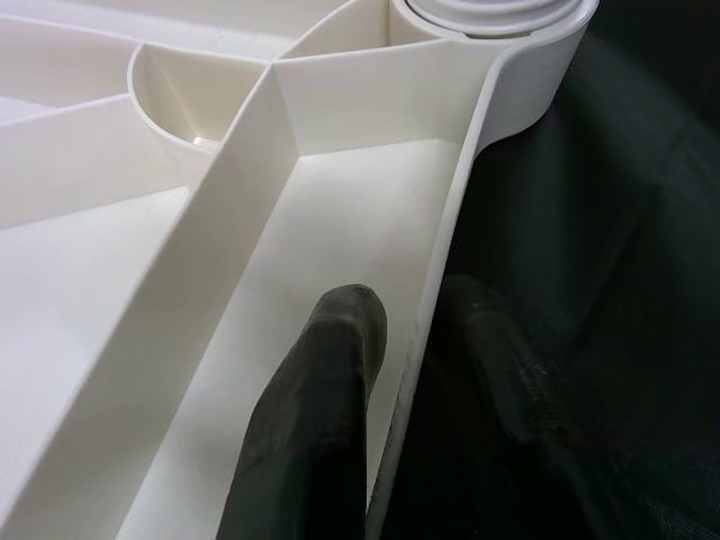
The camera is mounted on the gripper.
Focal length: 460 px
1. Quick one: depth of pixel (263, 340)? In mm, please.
approximately 126 millimeters
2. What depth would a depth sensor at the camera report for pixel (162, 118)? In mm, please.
approximately 148 millimeters
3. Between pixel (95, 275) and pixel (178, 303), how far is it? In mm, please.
approximately 52 millimeters
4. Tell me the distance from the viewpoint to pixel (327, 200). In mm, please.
approximately 149 millimeters
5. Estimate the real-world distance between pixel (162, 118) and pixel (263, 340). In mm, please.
approximately 81 millimeters
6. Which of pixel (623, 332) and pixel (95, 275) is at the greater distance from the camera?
pixel (95, 275)
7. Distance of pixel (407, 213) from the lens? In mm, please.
approximately 140 millimeters
